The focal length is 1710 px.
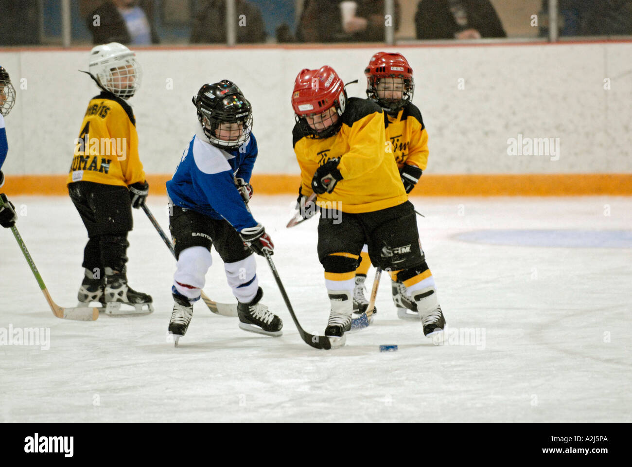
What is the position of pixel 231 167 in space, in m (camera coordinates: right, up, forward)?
(-0.32, 0.25, 6.57)

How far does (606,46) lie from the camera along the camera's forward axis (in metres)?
17.5

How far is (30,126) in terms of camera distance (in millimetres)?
18281

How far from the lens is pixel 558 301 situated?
7988mm

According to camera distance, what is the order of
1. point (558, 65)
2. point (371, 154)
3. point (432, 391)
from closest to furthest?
point (432, 391), point (371, 154), point (558, 65)

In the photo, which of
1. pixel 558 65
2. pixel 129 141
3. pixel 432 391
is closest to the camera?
pixel 432 391

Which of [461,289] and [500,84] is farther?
[500,84]

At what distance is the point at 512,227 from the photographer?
1344cm

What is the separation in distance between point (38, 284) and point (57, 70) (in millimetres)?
9363

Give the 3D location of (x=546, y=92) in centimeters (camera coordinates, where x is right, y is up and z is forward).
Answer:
(239, 147, 1773)

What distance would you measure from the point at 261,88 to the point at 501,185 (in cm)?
276

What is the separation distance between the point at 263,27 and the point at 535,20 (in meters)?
2.93

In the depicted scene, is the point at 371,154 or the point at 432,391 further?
the point at 371,154

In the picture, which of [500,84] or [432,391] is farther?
[500,84]

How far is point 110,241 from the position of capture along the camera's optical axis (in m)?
8.05

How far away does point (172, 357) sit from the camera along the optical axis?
6160mm

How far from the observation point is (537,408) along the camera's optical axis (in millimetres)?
4727

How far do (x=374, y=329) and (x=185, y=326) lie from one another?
0.93 metres

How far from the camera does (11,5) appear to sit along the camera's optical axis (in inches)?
715

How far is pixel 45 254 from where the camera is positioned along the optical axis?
11469 millimetres

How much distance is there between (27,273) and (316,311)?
112 inches

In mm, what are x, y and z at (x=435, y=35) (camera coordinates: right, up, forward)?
(1273, 2108, 18234)

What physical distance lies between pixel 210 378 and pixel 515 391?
103 cm
